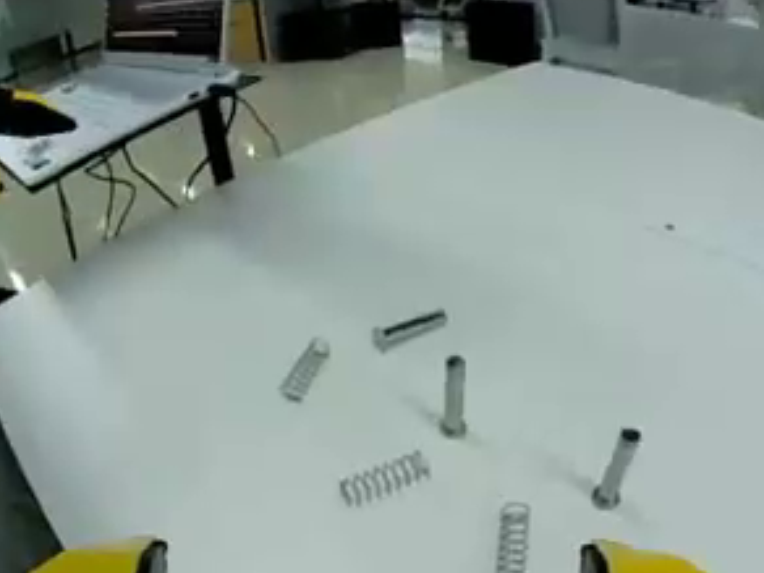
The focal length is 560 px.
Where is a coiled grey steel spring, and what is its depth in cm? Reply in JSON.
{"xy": [406, 469], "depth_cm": 31.8}
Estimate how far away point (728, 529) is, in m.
0.249
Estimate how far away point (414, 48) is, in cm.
487.1
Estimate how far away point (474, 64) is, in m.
4.274
